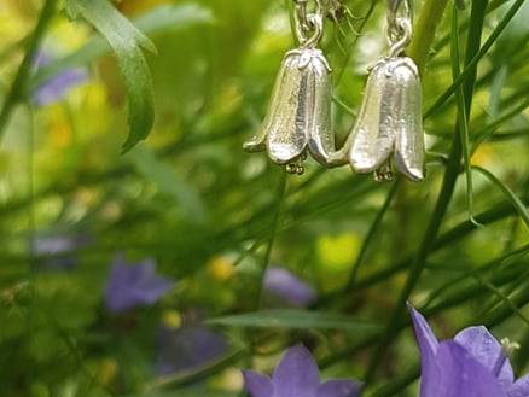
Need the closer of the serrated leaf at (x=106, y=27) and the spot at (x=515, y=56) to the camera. the serrated leaf at (x=106, y=27)
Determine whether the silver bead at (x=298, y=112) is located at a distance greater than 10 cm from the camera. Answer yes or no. yes
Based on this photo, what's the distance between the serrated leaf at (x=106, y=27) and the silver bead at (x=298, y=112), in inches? 1.1 in
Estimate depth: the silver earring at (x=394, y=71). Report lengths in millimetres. 150 mm
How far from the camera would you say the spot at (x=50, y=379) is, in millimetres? 245 mm
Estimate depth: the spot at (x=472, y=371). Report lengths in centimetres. 15.3 cm
